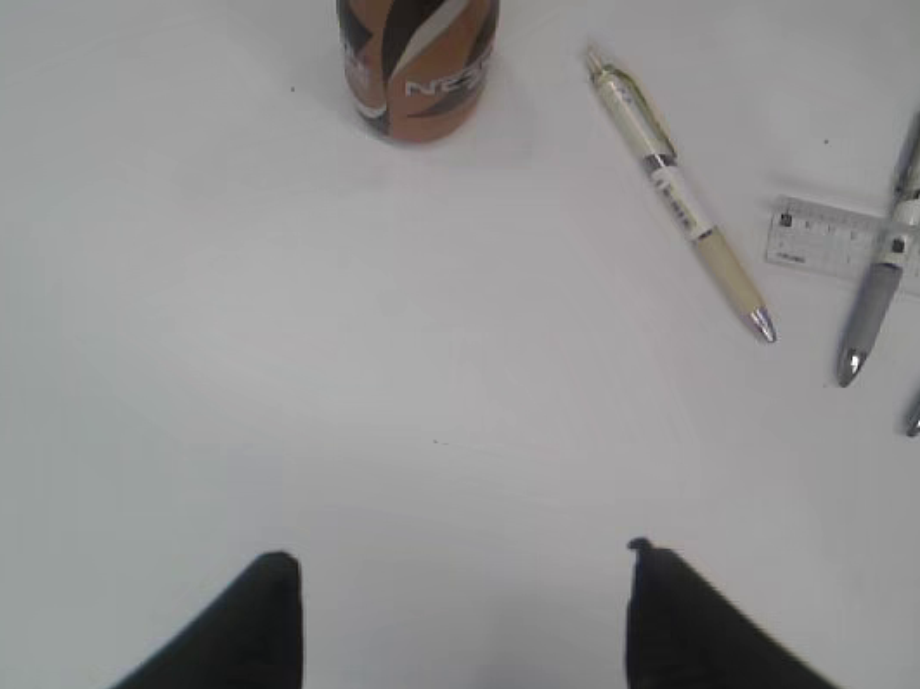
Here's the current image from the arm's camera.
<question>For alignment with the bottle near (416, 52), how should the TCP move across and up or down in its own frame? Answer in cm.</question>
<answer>To line the gripper up with the bottle near (416, 52) in its own frame, it should move 1.5cm to the left and 7.5cm up.</answer>
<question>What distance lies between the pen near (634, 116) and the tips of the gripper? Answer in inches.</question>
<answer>Measured from the fingertips, the pen near (634, 116) is 11.6in away.</answer>
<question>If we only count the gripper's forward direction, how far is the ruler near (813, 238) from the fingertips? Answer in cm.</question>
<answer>Ignoring sideways offset, the ruler near (813, 238) is ahead of the fingertips along the gripper's axis by 27.0cm.</answer>
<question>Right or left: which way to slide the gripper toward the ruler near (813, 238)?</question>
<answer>From the hand's current position, the ruler near (813, 238) is to the right.</answer>
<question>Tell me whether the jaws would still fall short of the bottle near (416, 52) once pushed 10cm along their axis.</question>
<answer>Yes</answer>
